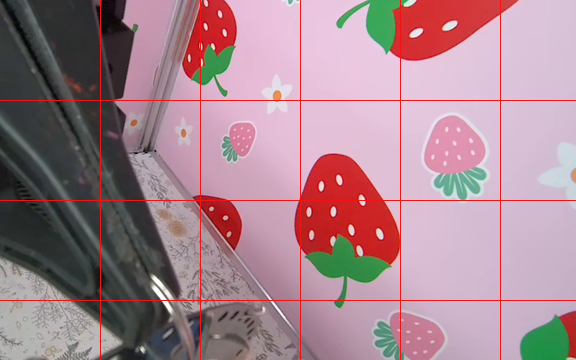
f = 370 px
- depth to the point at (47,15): 7.4 cm
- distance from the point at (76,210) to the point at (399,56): 54.9 cm
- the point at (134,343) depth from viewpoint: 7.0 cm
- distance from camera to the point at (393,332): 59.3 cm
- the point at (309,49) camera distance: 63.0 cm
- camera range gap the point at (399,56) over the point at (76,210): 49.4 cm
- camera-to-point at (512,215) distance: 50.5 cm
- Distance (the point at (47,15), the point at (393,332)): 60.5 cm
